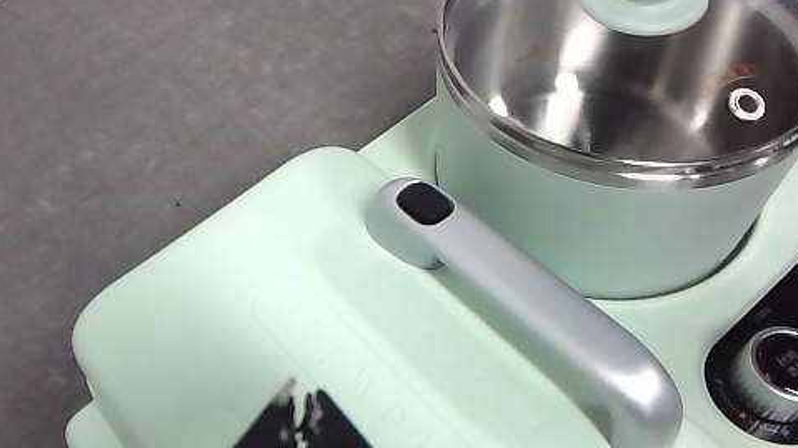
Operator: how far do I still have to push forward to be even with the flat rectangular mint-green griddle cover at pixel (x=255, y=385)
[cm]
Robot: Around 15.9cm.
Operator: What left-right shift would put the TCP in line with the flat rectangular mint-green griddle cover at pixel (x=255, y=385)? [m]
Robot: 0.019m to the left.
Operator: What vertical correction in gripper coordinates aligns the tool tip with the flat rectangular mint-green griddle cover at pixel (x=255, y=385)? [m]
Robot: 0.092m down.
